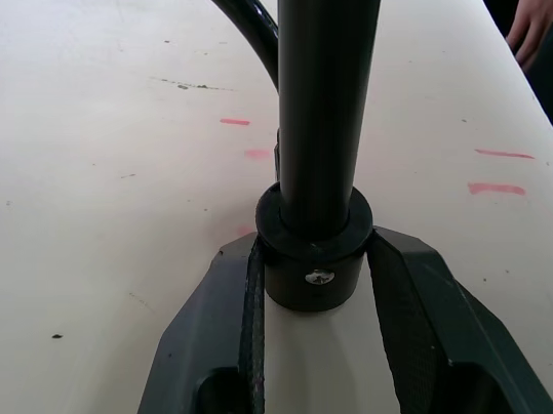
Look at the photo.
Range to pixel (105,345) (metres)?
Roughly 0.097 m.

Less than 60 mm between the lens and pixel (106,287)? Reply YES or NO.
NO.

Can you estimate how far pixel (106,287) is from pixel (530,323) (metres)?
Roughly 0.111 m.

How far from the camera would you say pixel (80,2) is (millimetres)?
204 mm.

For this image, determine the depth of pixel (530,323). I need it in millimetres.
Around 107 mm.

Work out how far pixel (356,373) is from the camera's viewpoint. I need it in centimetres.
I'd estimate 9.7 cm.

